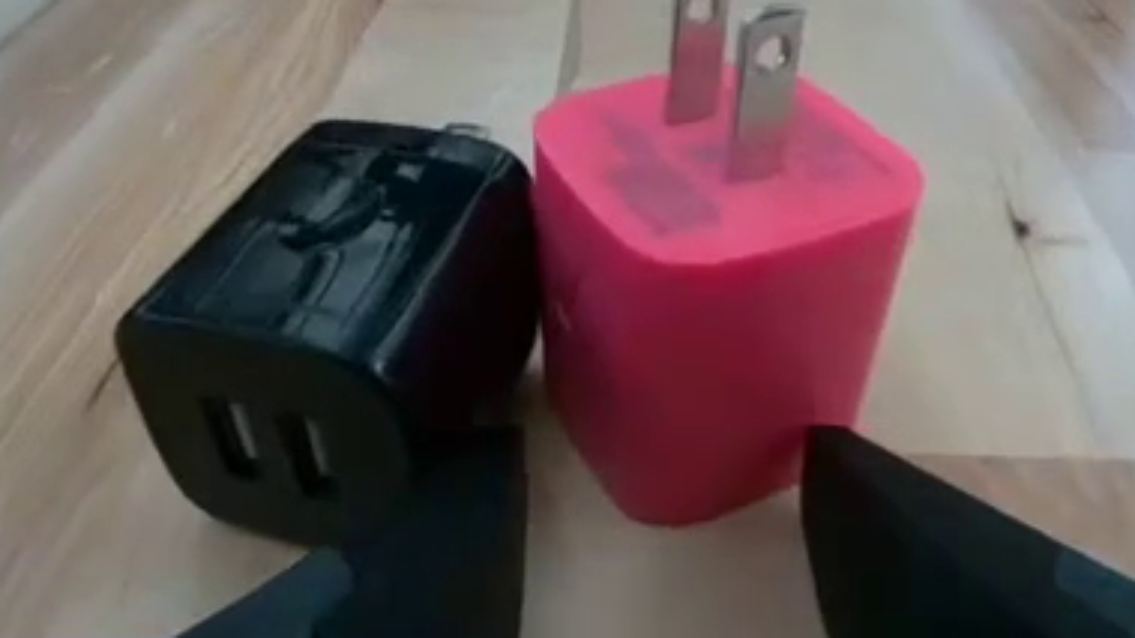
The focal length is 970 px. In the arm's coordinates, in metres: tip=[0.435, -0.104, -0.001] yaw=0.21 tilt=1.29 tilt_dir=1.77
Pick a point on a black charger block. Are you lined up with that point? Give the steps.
Black charger block: pixel (330, 330)
Spot straight below the gripper: (670, 472)
Offset right in the picture ≈ -0.033 m
Offset up in the picture ≈ -0.008 m (as if seen from straight overhead; perspective puts the point's pixel above the landing spot)
Picture right, in the arm's axes = (cos(yaw), sin(yaw)) = (cos(0.21), sin(0.21)) = (0.978, 0.208)
Picture up, in the arm's axes = (-sin(yaw), cos(yaw)) = (-0.208, 0.978)
Move = offset right × picture right + offset up × picture up = -0.033 × (0.978, 0.208) + (-0.008) × (-0.208, 0.978) = (-0.031, -0.015) m
New position = tip + move = (0.435, -0.104) + (-0.031, -0.015) = (0.404, -0.119) m
Distance to move = √((-0.031)² + (-0.015)²) = 0.034 m
Lined up (within 0.02 m)? 0.034 ≥ 0.02, so no
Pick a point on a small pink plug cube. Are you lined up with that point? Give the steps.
Small pink plug cube: pixel (723, 310)
Spot straight below the gripper: (670, 472)
Offset right in the picture ≈ 0.002 m
Offset up in the picture ≈ -0.006 m (as if seen from straight overhead; perspective puts the point's pixel above the landing spot)
Picture right, in the arm's axes = (cos(yaw), sin(yaw)) = (cos(0.21), sin(0.21)) = (0.978, 0.208)
Picture up, in the arm's axes = (-sin(yaw), cos(yaw)) = (-0.208, 0.978)
Move = offset right × picture right + offset up × picture up = 0.002 × (0.978, 0.208) + (-0.006) × (-0.208, 0.978) = (0.003, -0.005) m
New position = tip + move = (0.435, -0.104) + (0.003, -0.005) = (0.438, -0.109) m
Distance to move = √(0.003² + (-0.005)²) = 0.006 m
Lined up (within 0.02 m)? 0.006 < 0.02, so yes
